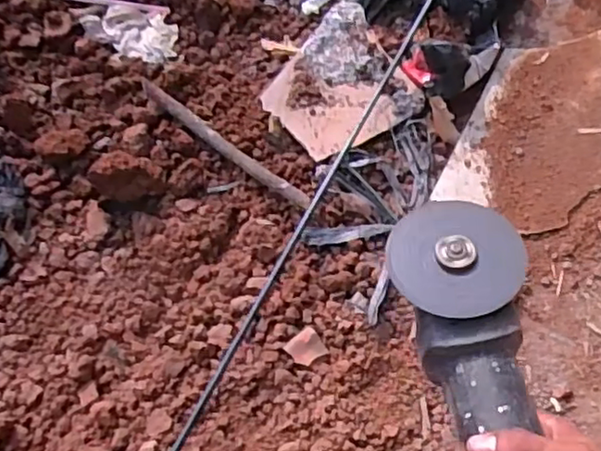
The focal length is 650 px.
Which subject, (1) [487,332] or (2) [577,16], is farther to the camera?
(2) [577,16]

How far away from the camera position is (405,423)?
617mm

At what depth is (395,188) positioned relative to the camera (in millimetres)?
738

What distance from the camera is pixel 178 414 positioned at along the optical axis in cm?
63.7

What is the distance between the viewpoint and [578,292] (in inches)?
26.28

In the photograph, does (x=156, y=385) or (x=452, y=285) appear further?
(x=156, y=385)

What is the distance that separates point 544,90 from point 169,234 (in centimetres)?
48.6

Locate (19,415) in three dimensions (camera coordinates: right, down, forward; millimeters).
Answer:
(-259, 176, 646)

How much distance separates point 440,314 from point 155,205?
432 mm

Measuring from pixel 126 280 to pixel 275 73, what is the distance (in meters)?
0.318

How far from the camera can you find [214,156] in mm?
782

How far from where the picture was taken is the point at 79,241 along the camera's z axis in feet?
2.453

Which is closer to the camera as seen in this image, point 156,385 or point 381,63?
point 156,385

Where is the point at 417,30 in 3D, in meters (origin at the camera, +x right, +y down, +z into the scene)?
(0.147, -0.247, 0.806)

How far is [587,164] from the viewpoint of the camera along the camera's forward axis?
28.87 inches

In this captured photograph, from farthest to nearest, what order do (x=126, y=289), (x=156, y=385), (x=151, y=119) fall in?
(x=151, y=119)
(x=126, y=289)
(x=156, y=385)

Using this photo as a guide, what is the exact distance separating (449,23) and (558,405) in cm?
48.5

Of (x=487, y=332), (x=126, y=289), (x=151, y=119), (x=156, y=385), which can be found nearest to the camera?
(x=487, y=332)

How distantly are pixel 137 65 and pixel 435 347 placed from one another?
1.924 ft

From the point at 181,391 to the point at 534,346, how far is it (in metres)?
0.351

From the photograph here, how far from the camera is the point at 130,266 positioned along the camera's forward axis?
730 millimetres

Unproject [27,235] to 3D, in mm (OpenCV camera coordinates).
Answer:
(-293, 10, 743)

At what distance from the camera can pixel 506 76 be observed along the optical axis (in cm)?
80.7
